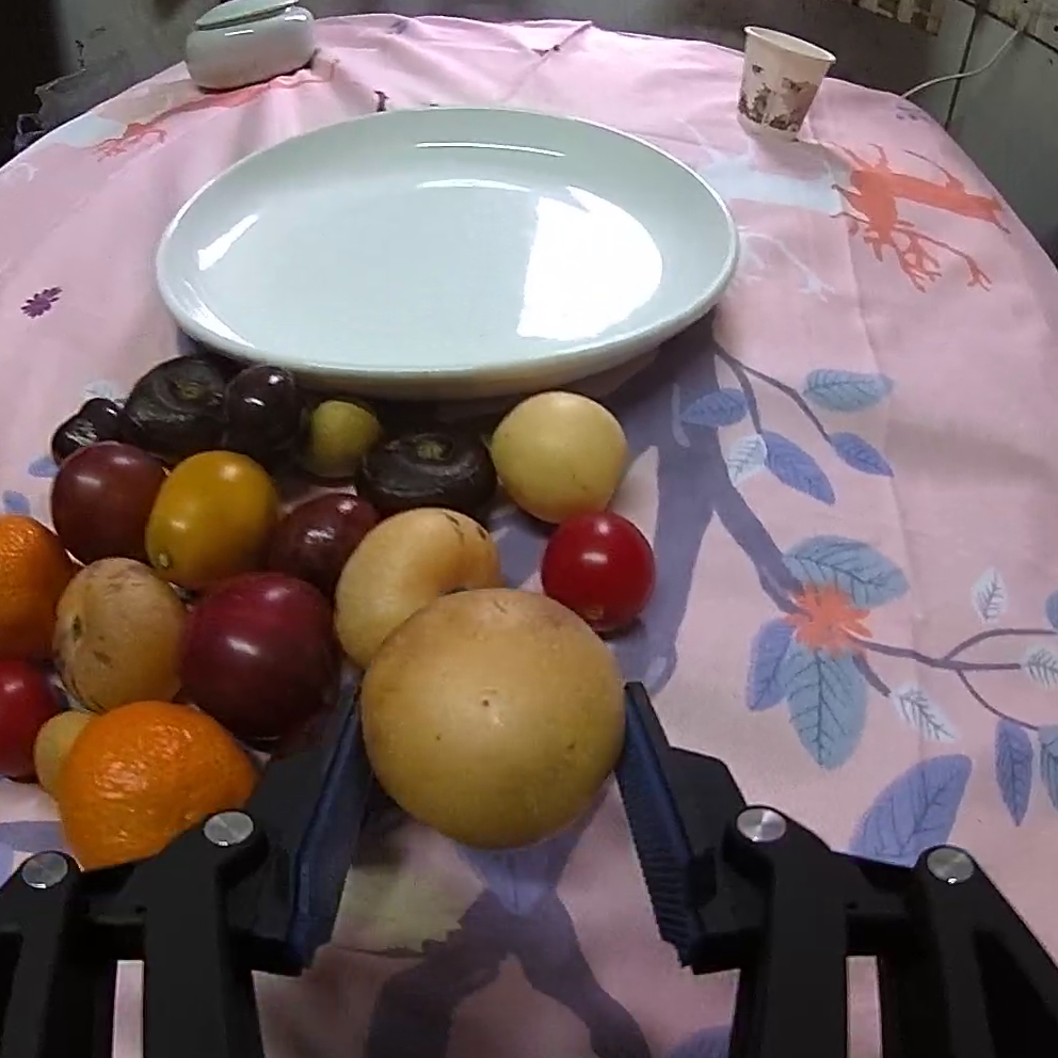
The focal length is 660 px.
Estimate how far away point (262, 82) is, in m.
0.502
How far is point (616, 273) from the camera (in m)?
0.267
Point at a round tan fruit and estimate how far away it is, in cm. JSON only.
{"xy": [492, 704], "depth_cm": 9.7}
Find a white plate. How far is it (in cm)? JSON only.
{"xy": [402, 251], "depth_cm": 27.7}
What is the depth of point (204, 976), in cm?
5.1
